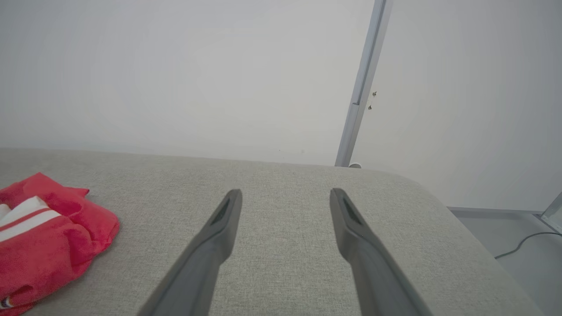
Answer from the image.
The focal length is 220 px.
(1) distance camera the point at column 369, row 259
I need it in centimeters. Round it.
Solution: About 7 centimeters.
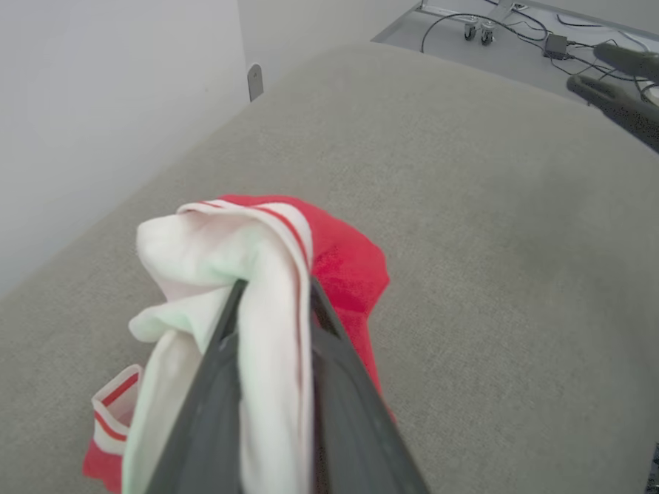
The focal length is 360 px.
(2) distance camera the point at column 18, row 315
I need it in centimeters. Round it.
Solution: About 28 centimeters.
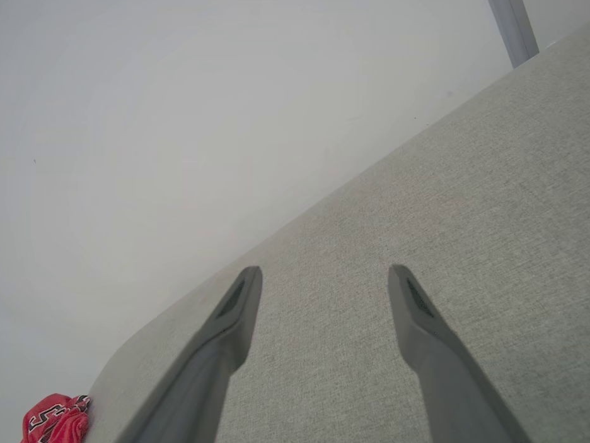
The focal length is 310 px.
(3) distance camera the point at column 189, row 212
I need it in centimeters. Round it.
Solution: About 65 centimeters.
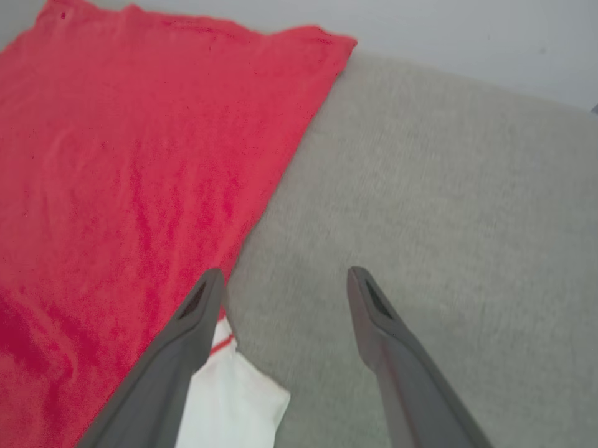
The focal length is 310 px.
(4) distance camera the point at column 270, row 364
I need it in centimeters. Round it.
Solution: About 18 centimeters.
